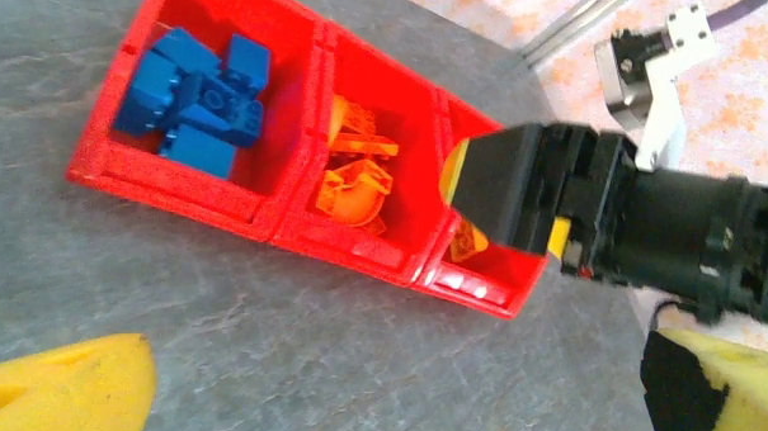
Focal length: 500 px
Q1. What lateral offset separates the containers located at (168,190) from the gripper's fingertips? Round it.
A1. 0.13m to the left, approximately.

Q2. How far in the gripper's pointing direction does the containers located at (168,190) lie beyond the fingertips? Round it.
A2. Roughly 0.18m ahead of the tips.

